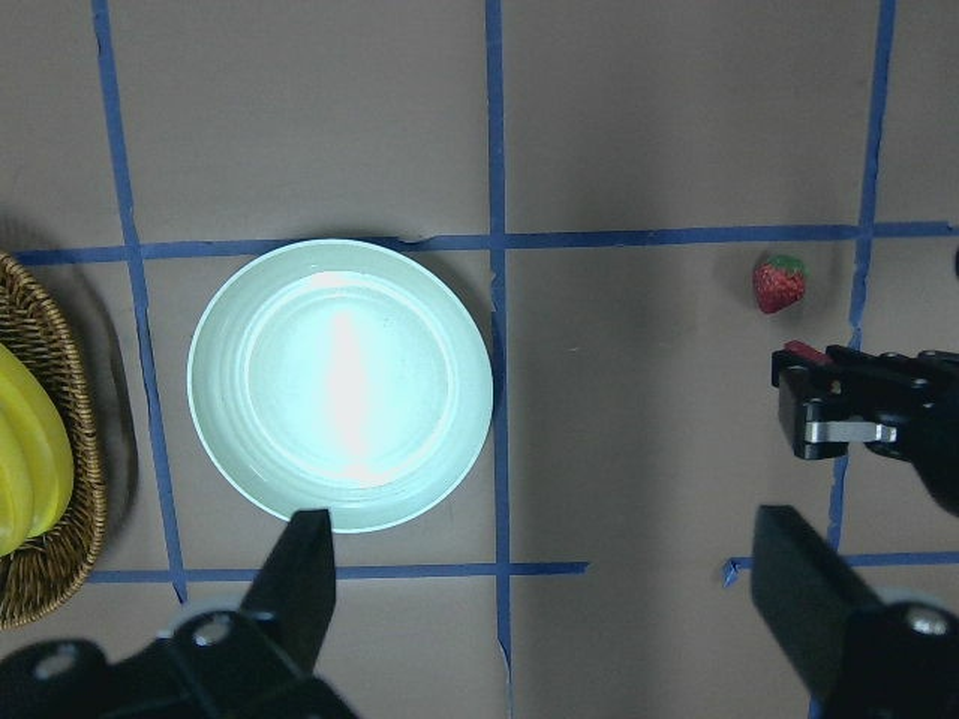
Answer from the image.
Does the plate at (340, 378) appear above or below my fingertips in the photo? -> above
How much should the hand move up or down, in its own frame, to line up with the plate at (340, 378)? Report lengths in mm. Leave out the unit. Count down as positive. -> 39
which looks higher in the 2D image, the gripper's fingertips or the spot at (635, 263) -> the spot at (635, 263)
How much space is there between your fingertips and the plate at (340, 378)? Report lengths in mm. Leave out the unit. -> 330
